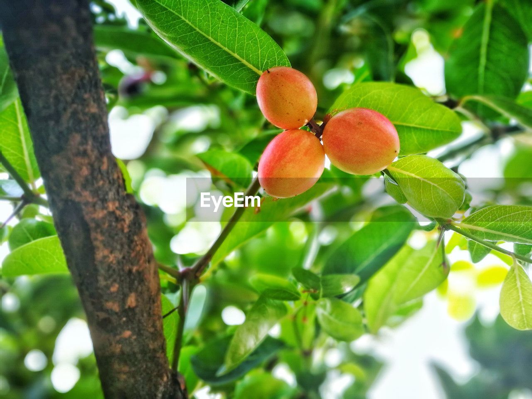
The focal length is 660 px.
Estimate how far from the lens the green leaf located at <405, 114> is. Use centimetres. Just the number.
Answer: 18.4
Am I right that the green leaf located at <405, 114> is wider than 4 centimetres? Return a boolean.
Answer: false
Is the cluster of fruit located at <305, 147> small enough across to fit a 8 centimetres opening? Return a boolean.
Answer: true
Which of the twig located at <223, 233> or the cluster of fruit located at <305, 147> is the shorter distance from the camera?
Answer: cluster of fruit
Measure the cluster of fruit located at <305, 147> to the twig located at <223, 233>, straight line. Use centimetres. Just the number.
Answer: 5.8
